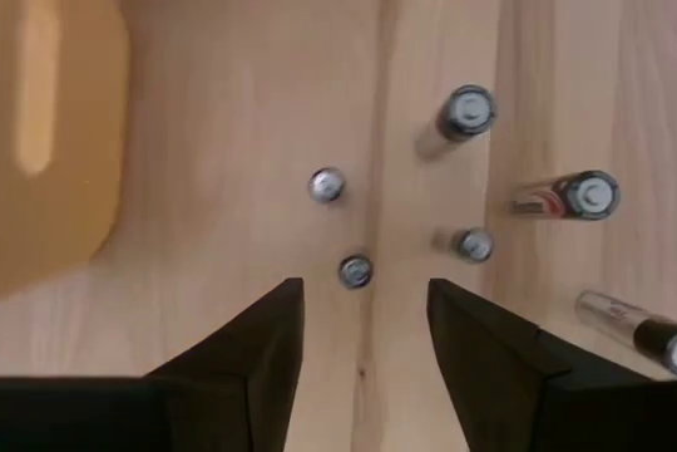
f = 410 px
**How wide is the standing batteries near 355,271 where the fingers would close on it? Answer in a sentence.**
I'd put it at 0.014 m.

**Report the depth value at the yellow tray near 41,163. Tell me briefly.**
Depth: 0.119 m.

